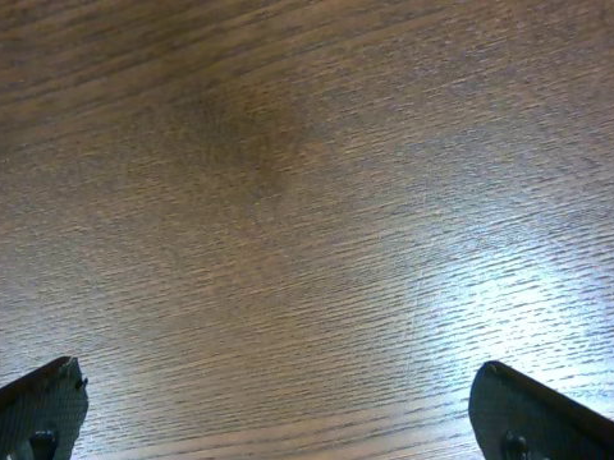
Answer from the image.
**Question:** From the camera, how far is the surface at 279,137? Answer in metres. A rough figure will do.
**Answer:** That's 0.15 m.

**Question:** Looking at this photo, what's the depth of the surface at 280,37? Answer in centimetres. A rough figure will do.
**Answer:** The camera is 14 cm from the surface at 280,37.

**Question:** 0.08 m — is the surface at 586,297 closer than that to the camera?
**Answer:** No.

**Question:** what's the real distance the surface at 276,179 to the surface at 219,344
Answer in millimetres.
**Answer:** Around 74 mm, point to point.

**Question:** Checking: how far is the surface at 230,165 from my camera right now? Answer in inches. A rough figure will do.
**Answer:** The camera is 6 in from the surface at 230,165.

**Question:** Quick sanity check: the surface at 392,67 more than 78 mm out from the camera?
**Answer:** Yes.

